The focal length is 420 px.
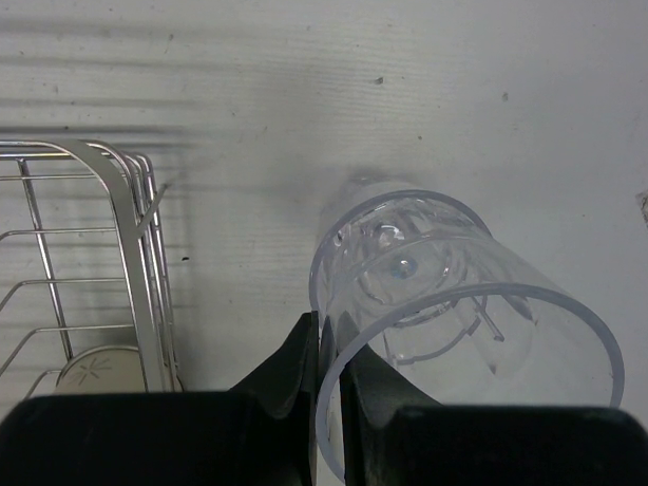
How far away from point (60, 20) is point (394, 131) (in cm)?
18.2

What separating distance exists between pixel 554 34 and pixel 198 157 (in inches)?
8.36

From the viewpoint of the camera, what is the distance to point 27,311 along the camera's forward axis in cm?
26.5

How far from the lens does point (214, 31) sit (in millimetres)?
215

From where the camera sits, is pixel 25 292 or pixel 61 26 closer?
pixel 61 26

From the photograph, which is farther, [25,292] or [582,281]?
[582,281]

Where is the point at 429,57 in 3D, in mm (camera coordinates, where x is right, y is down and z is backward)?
(58, -103, -229)

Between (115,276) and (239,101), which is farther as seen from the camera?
(115,276)

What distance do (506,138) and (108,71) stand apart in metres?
0.226

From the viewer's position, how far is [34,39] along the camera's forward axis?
0.211 meters

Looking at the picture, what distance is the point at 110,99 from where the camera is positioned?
0.732 feet

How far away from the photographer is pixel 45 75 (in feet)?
0.713

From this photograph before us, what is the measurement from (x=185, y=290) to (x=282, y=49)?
6.09 inches

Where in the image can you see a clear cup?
(459, 303)

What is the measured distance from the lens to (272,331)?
0.919ft

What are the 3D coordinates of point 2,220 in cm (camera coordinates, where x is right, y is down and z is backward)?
(-18.8, -1.3, -24.3)

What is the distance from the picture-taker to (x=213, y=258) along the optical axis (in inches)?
10.17

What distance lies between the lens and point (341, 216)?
255 millimetres
